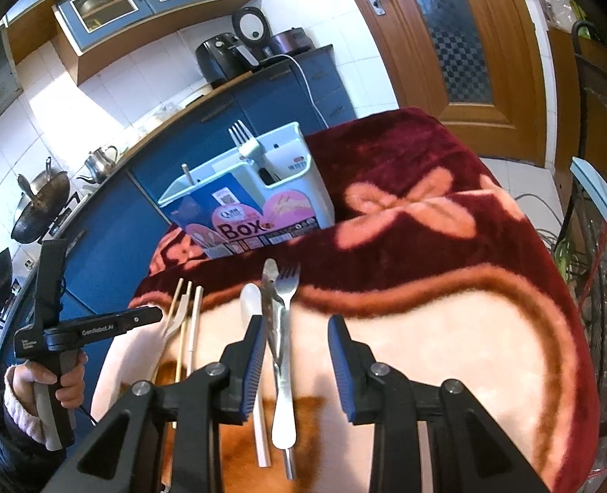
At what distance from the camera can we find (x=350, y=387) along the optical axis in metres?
0.072

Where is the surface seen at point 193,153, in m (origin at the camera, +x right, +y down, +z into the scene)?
(-0.355, -0.309, 0.726)

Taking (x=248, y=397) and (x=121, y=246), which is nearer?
(x=248, y=397)

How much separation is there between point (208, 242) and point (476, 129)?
138.5 cm

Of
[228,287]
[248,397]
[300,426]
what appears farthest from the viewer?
[228,287]

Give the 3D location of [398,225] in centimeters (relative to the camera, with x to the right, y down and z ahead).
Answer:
(9.1, -2.1, 23.1)

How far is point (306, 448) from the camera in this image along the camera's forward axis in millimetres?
127

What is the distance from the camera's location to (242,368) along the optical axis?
7.9cm

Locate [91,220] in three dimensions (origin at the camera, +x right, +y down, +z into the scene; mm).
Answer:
(-585, -80, 513)

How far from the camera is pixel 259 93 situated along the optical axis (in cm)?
86.8

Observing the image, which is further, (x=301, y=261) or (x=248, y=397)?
(x=301, y=261)

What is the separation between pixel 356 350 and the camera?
90mm

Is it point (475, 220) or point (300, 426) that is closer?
point (300, 426)

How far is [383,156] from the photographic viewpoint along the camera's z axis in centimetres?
33.2

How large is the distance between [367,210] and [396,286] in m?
0.131

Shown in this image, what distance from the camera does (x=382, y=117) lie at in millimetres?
442

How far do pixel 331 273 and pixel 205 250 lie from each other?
191mm

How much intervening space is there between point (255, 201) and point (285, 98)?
3.099 ft

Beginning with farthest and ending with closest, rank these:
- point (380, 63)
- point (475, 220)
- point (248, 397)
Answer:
1. point (380, 63)
2. point (475, 220)
3. point (248, 397)

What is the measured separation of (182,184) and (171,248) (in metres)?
0.165

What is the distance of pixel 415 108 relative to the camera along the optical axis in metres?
0.424

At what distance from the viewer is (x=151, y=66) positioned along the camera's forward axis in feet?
2.880

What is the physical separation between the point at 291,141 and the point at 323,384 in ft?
0.797
